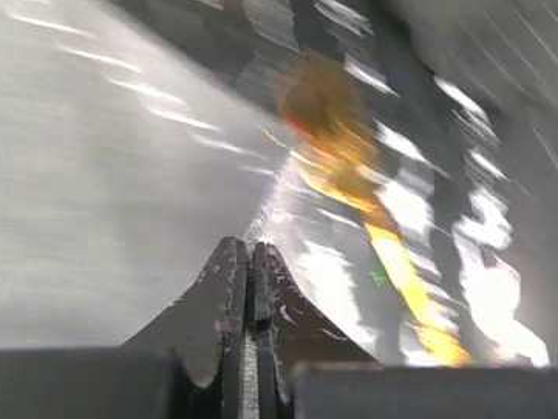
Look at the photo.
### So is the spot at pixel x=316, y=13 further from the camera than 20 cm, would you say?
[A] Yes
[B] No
[A]

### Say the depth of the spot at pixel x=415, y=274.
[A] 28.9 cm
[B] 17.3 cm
[A]

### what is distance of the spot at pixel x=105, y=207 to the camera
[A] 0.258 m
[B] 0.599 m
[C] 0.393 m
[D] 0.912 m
[A]

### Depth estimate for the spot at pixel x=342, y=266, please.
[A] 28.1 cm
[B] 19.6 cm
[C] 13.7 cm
[A]

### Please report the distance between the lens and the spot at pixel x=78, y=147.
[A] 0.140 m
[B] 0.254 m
[B]

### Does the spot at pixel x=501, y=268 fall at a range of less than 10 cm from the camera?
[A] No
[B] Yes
[A]

